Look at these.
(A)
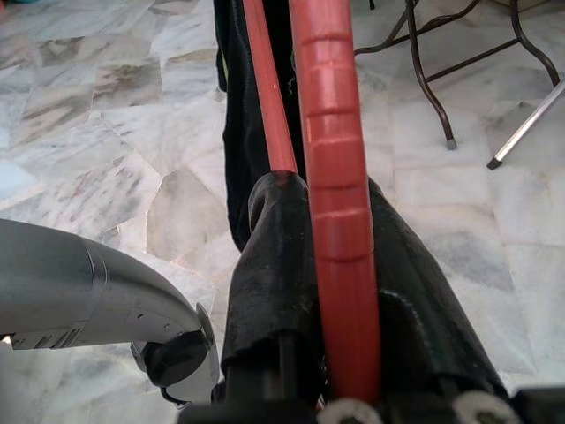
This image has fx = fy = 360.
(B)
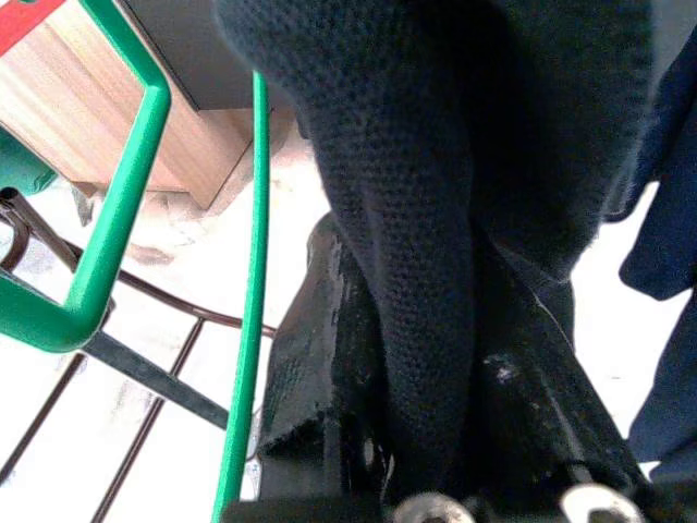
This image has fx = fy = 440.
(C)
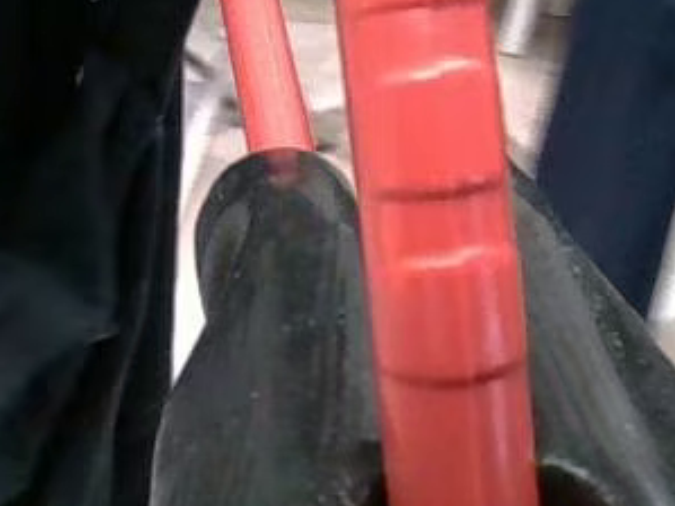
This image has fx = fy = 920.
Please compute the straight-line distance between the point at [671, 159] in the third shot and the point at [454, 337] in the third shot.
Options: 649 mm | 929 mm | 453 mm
929 mm
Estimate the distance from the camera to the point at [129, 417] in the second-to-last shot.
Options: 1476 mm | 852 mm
852 mm
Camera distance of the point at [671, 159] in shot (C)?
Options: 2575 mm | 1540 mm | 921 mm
921 mm
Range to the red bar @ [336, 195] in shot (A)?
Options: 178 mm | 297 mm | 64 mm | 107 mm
64 mm
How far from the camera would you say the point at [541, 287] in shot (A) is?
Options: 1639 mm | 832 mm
832 mm
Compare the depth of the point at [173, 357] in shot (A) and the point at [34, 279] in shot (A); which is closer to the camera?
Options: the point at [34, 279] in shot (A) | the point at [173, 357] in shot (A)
the point at [34, 279] in shot (A)
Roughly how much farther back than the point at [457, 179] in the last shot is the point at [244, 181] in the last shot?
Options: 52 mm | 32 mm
32 mm
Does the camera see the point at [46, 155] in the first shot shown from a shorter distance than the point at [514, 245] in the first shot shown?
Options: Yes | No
No
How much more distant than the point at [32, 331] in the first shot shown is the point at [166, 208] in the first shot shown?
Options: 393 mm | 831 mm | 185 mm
831 mm
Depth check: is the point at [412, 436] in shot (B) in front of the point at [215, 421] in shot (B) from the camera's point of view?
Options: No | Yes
Yes
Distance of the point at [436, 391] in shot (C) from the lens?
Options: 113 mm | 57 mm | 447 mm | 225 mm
57 mm
